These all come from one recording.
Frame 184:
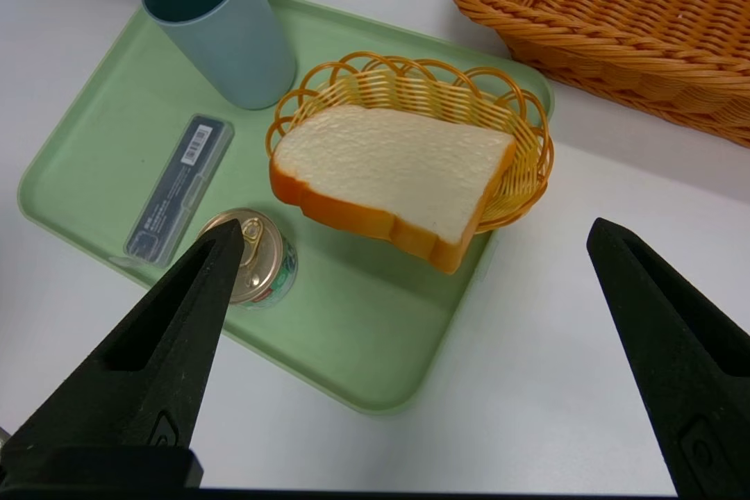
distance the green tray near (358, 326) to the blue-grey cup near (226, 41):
20.6 centimeters
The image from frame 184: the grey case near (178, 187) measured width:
3.7 centimeters
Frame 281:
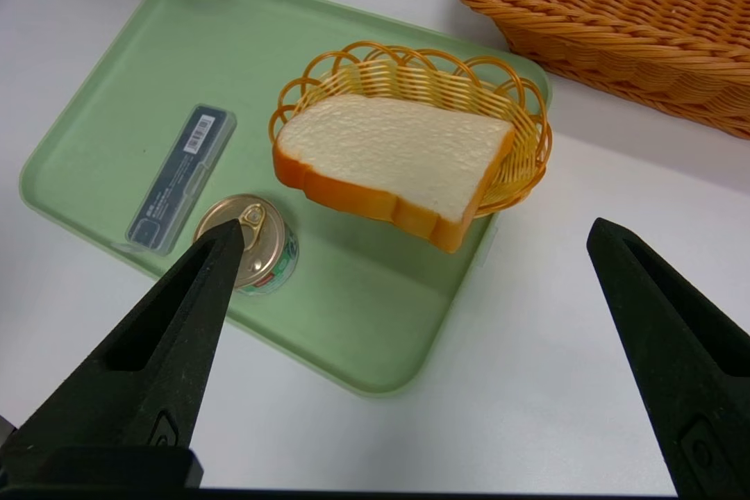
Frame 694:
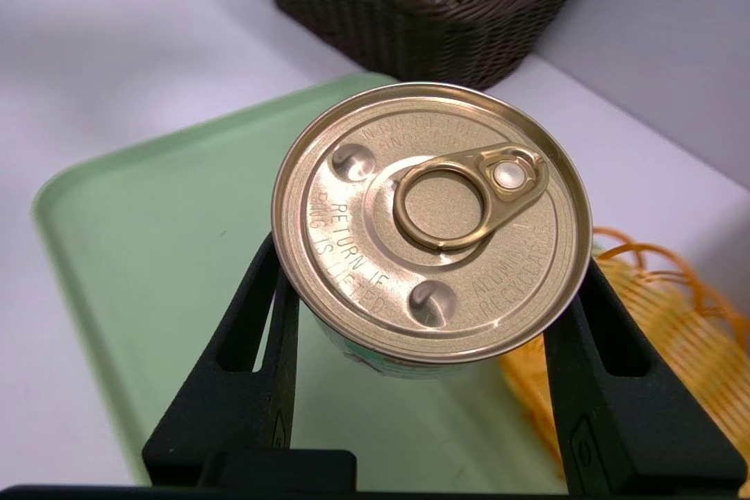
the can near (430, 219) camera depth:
9.5 centimeters
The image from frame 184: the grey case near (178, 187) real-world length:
12.7 centimeters
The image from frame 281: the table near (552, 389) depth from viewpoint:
27.4 centimeters
